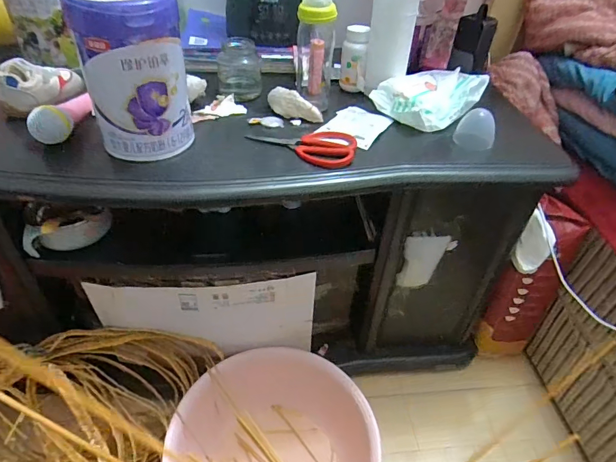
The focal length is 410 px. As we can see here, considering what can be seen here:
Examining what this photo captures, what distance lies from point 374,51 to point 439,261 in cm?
39.3

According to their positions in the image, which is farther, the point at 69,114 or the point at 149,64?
the point at 69,114

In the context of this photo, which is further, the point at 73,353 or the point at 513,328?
the point at 513,328

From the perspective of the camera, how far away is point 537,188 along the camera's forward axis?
0.67 metres

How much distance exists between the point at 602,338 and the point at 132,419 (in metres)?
0.86

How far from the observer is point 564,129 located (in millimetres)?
842

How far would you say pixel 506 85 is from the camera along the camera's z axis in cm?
84.8

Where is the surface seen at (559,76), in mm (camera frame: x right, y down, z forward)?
(526, -323, 865)

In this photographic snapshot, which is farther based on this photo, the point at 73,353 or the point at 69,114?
the point at 73,353

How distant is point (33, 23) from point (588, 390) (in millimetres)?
1206

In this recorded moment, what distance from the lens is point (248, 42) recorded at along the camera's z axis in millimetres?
689

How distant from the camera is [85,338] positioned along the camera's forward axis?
2.451 ft

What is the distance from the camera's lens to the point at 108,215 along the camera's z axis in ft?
2.32

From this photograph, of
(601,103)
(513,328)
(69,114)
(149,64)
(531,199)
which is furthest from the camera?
(513,328)

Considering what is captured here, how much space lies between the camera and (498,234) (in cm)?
75.5

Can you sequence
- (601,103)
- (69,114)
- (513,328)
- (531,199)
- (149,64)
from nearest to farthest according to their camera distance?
(149,64) < (69,114) < (531,199) < (601,103) < (513,328)

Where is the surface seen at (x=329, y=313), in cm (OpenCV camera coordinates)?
(4.6, 17.2, 85.9)

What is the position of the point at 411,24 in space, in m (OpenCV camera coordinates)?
(0.176, -0.350, 0.702)

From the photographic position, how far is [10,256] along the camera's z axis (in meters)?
0.66

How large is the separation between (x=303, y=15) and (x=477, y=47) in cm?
33.7

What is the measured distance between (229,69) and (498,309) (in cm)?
71.2

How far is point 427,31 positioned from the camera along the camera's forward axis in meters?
0.79

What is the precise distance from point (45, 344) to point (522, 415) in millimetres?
952
